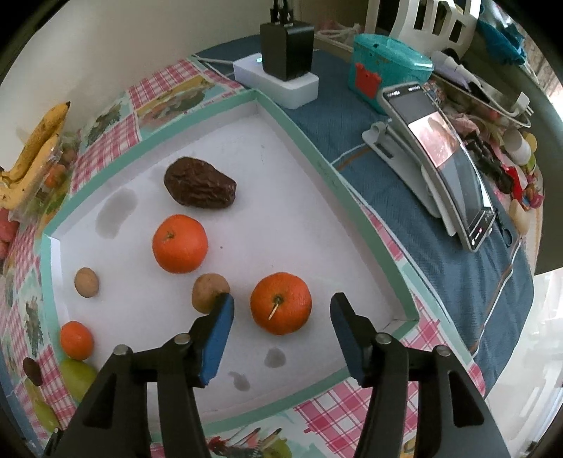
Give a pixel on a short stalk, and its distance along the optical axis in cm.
(274, 310), 10.6 cm
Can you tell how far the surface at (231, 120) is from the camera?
Roughly 18.2 cm.
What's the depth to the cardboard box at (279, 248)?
I don't see a cardboard box.
